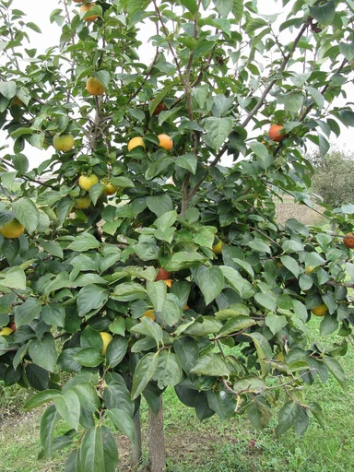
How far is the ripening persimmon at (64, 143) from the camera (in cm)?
144.9
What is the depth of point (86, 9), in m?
1.482
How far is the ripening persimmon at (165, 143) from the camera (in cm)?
144.5
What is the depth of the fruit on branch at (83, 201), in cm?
141.0
